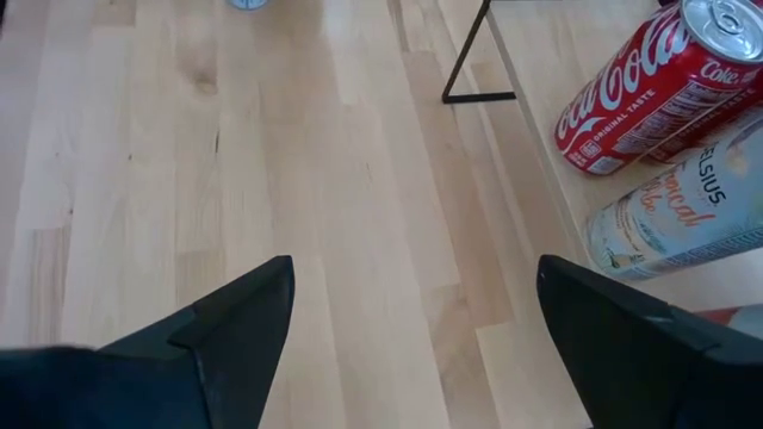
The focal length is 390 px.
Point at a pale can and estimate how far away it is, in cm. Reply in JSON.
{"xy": [680, 215], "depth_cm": 20.9}
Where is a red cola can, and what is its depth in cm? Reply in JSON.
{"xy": [650, 89], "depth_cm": 22.4}
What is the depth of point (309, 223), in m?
0.410
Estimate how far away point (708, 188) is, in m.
0.192
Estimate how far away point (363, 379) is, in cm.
36.0
